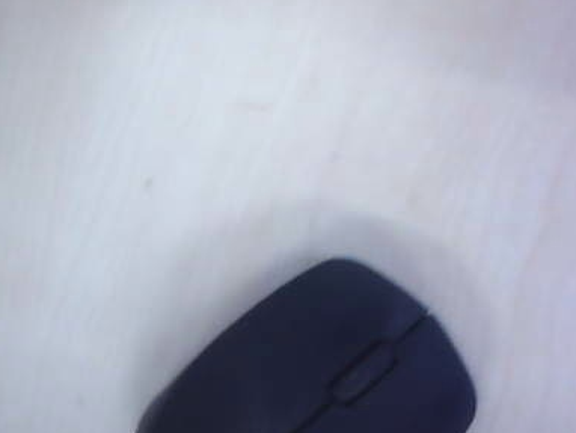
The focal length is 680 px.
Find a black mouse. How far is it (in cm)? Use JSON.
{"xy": [329, 402], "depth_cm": 16.9}
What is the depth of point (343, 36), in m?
0.20
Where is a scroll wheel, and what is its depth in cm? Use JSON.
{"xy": [376, 364], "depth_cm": 17.0}
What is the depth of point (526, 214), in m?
0.19
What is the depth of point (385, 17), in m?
0.20
